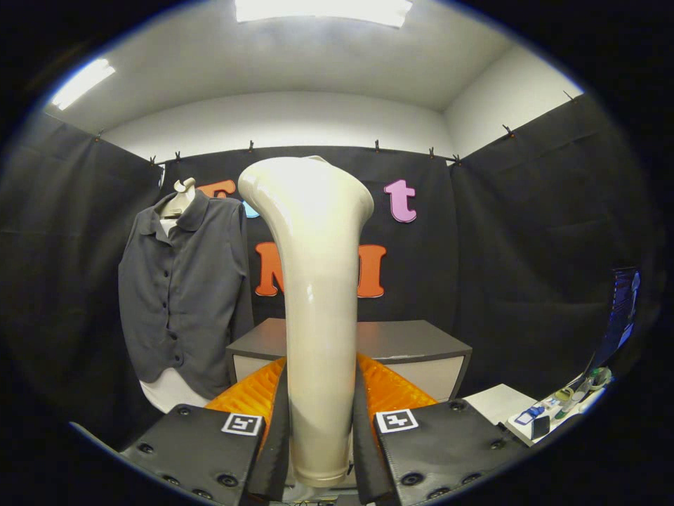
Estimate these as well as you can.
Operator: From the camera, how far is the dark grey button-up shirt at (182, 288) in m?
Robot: 0.519 meters.
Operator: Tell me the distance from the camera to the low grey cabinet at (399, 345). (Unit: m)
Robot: 0.515 meters.
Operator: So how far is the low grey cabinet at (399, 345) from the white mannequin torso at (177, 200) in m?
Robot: 0.813 meters.
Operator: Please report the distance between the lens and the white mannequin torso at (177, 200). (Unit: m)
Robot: 0.593 meters.
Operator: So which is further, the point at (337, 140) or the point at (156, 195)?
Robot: The point at (337, 140).
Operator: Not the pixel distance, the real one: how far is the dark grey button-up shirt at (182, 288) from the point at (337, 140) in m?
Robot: 1.702 meters.
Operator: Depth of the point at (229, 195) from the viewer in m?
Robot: 1.289 meters.
